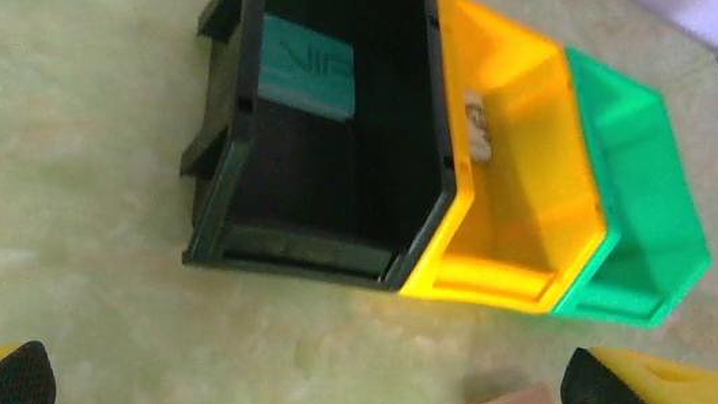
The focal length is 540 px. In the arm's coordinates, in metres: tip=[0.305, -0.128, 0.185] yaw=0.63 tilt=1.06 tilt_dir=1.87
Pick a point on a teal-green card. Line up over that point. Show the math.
Teal-green card: at (306, 70)
Where the gripper would land: (108, 390)
Error right in the image ≈ 0.085 m
Error up in the image ≈ 0.192 m
Image right, in the arm's axes = (cos(yaw), sin(yaw)) = (cos(0.63), sin(0.63)) = (0.808, 0.589)
Image up, in the arm's axes = (-sin(yaw), cos(yaw)) = (-0.589, 0.808)
Move = error right · image right + error up · image up = 0.085 · (0.808, 0.589) + 0.192 · (-0.589, 0.808) = (-0.044, 0.205) m
New position = tip + move = (0.305, -0.128) + (-0.044, 0.205) = (0.261, 0.077) m
Distance to move = √((-0.044)² + 0.205²) = 0.210 m
Already lined up (within 0.02 m)? 0.210 ≥ 0.02, so no
